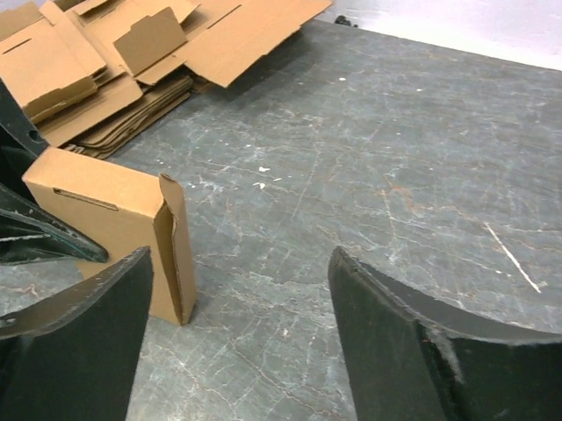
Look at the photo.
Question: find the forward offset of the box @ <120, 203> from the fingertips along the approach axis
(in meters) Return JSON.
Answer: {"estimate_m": 0.045}

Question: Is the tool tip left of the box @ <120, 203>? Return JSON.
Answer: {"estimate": false}

